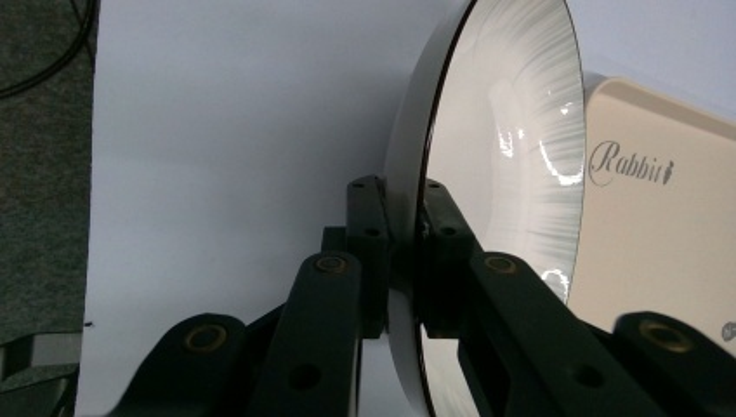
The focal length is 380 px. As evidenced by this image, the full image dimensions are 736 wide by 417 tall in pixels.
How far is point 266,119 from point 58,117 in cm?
68.6

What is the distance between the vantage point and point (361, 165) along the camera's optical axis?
17.8cm

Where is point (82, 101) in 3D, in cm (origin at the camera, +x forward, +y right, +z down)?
(64.5, -49.3, -18.5)

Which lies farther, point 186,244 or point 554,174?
point 554,174

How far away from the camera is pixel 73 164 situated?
64.5 centimetres

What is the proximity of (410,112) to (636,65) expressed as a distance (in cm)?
25.4

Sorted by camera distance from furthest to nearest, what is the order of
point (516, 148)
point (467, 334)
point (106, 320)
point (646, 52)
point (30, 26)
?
point (30, 26) > point (646, 52) > point (516, 148) > point (106, 320) > point (467, 334)

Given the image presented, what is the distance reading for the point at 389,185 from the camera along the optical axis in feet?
0.332

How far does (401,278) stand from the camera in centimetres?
9.0

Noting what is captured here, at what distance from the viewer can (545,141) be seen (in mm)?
198

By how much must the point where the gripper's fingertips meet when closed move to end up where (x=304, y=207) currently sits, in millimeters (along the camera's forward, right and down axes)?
(55, -38, -8)

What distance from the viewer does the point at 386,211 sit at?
0.329 ft

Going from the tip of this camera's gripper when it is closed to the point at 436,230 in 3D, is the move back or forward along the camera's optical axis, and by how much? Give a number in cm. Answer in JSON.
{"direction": "back", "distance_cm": 3.2}

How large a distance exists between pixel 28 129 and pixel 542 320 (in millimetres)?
823

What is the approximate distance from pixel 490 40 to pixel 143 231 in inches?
6.31

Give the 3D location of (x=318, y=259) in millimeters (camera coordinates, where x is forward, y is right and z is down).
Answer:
(78, -10, 11)

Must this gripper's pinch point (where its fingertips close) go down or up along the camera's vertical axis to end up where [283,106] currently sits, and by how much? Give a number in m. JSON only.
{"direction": "up", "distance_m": 0.051}

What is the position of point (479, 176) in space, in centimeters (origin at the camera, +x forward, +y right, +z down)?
(19.3, 5.7, -1.7)

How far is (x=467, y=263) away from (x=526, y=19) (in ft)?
0.423

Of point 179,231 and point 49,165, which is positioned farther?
point 49,165

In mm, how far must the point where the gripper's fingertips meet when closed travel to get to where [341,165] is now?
70

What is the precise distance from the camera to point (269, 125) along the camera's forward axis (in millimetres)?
160

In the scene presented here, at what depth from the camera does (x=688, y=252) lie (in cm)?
31.4

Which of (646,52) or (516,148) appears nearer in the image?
(516,148)

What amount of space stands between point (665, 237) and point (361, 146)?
272 millimetres

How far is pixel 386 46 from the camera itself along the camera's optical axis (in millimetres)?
178

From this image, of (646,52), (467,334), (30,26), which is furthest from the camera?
(30,26)
